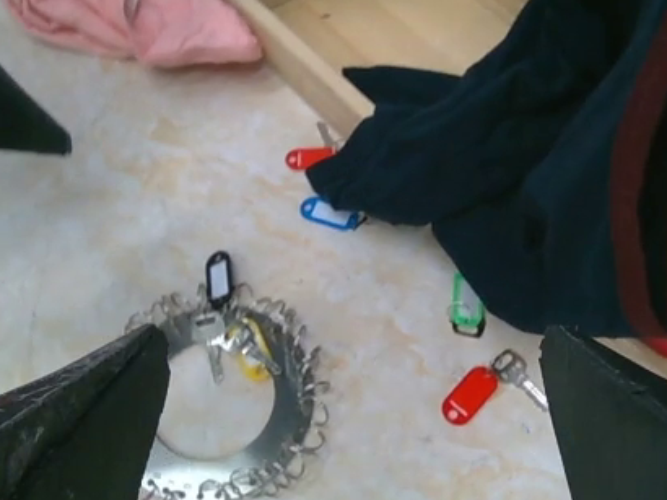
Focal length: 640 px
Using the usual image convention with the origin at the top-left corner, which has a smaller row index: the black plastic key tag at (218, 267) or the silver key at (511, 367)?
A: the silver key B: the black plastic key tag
B
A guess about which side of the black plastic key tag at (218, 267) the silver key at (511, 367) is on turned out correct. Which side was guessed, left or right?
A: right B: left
A
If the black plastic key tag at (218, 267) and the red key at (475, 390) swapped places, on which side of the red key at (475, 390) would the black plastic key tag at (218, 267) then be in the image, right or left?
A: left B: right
B
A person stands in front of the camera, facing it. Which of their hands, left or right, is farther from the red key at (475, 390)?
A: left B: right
B
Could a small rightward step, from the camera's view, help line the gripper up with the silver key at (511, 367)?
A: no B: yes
B
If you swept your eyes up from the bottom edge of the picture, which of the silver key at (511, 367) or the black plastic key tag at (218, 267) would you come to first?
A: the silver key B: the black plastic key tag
A
